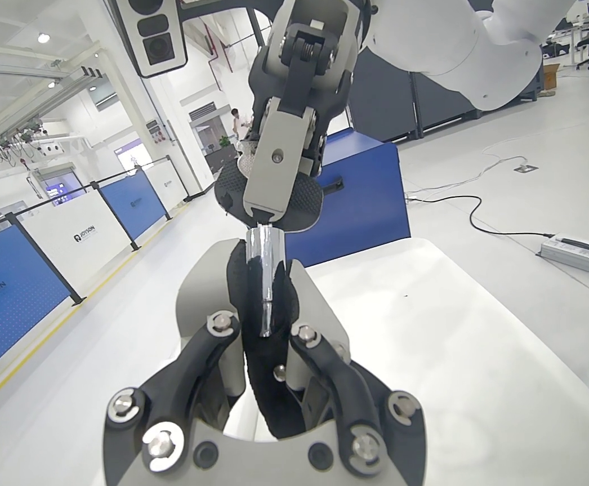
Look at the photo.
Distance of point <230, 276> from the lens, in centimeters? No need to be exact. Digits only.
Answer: 10
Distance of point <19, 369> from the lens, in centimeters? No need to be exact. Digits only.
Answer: 192
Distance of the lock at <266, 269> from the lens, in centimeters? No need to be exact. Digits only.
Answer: 12
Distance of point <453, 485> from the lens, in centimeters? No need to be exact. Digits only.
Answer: 24
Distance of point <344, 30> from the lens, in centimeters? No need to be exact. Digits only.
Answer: 14
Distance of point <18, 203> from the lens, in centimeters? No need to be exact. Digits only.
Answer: 441
